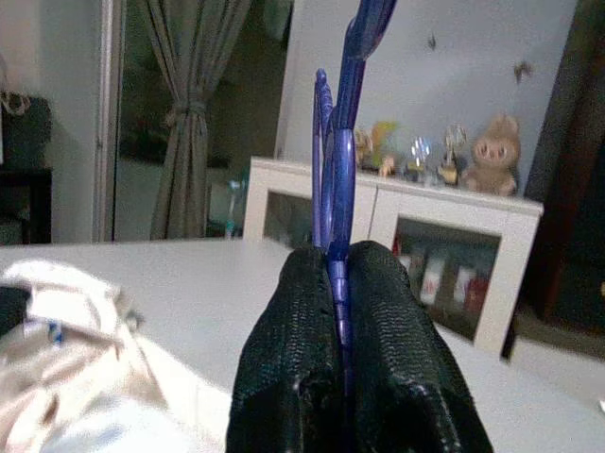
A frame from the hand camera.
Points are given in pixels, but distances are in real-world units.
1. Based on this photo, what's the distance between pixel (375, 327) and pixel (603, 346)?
1.12 metres.
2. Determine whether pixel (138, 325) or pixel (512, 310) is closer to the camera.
Pixel (138, 325).
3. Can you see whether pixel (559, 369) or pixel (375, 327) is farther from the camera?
Pixel (559, 369).
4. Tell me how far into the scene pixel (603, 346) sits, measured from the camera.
0.90 metres.
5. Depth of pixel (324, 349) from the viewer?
0.06 metres.
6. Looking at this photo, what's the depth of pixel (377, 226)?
1.04 metres.
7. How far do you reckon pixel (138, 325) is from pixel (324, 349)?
0.47 metres.
